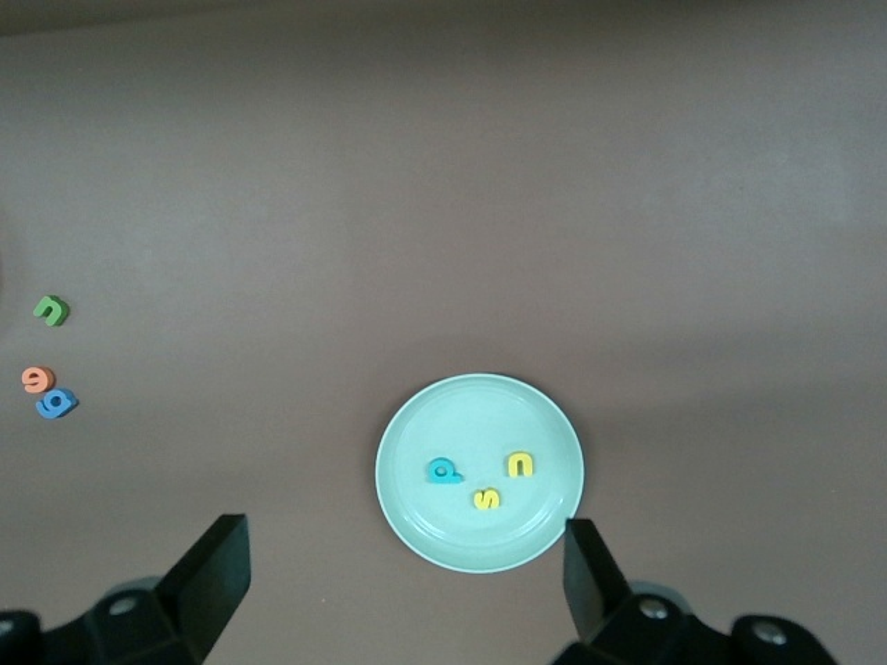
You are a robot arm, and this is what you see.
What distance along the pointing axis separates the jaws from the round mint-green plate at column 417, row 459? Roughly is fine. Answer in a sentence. For the fingertips to be even with the round mint-green plate at column 417, row 459, the arm must advance 35 cm.
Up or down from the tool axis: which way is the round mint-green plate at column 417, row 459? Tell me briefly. It's down in the gripper's frame.
